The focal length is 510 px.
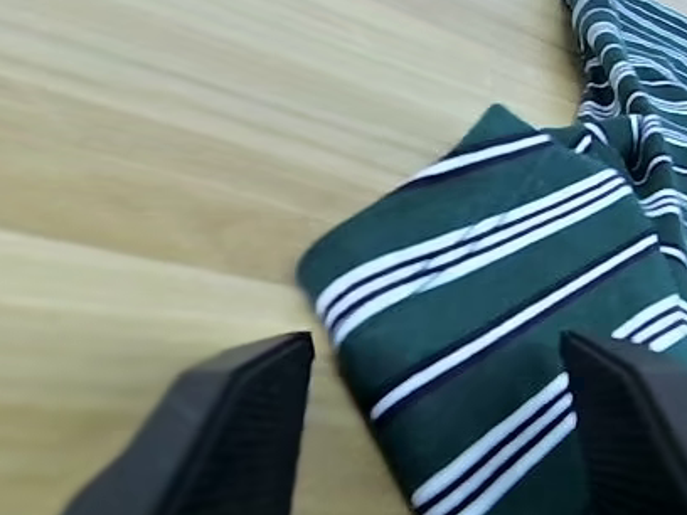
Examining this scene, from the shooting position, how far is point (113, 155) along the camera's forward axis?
0.418 ft

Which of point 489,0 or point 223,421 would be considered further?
point 489,0

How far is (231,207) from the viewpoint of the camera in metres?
0.13

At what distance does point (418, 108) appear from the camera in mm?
174

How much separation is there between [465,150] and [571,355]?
0.08 m

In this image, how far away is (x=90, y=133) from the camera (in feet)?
0.42

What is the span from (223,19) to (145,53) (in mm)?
32

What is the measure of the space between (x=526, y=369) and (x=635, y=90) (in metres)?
0.14

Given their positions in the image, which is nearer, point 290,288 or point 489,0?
point 290,288

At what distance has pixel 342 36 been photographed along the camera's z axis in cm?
19.0

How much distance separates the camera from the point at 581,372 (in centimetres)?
8.0

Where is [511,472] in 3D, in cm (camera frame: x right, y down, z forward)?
(3.4, 4.3, 9.6)

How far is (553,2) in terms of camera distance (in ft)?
0.86

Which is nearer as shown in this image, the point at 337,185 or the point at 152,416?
the point at 152,416

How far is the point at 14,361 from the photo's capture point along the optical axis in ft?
0.31

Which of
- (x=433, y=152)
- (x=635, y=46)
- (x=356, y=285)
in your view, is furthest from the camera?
(x=635, y=46)

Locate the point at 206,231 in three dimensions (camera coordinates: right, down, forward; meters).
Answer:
(-0.031, -0.005, 0.122)

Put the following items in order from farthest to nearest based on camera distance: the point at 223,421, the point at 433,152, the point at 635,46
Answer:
the point at 635,46 > the point at 433,152 > the point at 223,421

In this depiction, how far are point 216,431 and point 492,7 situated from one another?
23.3cm

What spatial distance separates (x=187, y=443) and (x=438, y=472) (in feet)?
0.18

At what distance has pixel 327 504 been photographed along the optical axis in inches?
3.61

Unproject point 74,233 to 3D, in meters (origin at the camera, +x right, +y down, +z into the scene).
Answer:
(-0.055, -0.004, 0.113)

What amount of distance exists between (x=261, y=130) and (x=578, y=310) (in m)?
0.10
